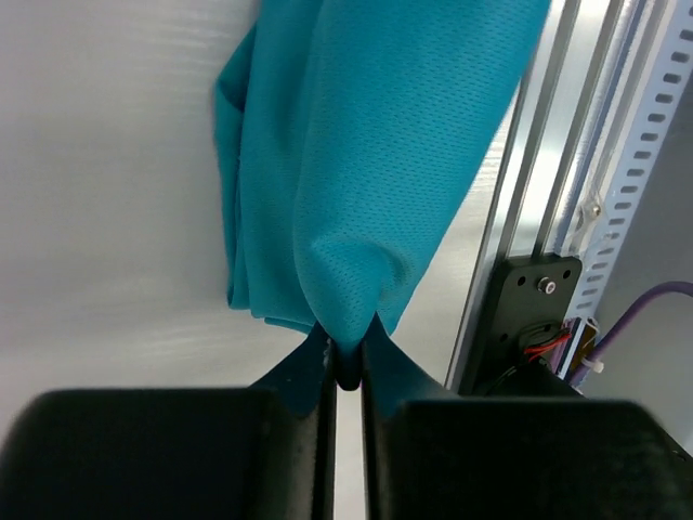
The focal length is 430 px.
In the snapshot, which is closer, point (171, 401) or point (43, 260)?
point (171, 401)

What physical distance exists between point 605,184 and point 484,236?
0.091 meters

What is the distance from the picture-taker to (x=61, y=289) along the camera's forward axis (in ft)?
0.497

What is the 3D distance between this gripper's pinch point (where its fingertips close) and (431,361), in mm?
132

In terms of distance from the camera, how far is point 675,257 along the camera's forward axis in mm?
340

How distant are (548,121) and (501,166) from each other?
0.034 meters

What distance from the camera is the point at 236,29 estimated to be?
142 millimetres

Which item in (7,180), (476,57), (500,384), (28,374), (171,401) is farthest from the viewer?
(500,384)

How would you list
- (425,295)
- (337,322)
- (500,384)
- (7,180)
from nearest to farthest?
(337,322) → (7,180) → (425,295) → (500,384)

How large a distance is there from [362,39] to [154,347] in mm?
148

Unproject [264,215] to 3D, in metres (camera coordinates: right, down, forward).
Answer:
(-0.031, -0.016, 0.150)

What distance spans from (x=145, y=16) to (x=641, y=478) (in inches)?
6.28

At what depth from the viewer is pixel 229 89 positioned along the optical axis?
14.7 centimetres

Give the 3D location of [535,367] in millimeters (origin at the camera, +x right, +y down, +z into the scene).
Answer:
(116, 68, 269)

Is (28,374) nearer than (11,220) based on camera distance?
No

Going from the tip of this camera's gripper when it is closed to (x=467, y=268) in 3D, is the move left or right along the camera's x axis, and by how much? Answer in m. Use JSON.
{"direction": "right", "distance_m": 0.067}

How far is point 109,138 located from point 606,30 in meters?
0.234

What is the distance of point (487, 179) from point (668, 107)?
0.137 meters

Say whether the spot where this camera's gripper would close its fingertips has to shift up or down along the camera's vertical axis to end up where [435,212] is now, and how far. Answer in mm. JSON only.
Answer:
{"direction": "up", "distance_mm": 30}

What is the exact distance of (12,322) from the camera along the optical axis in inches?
5.86

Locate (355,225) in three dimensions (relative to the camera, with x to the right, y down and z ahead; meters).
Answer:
(0.001, -0.008, 0.097)

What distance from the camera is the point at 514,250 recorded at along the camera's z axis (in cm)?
25.1

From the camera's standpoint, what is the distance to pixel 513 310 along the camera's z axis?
0.263 meters

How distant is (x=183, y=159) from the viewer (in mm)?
152

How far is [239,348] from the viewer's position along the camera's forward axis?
0.645ft

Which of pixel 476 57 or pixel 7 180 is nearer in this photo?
pixel 476 57

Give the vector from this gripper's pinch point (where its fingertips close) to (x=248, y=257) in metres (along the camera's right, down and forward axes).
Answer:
(-0.038, -0.020, 0.012)
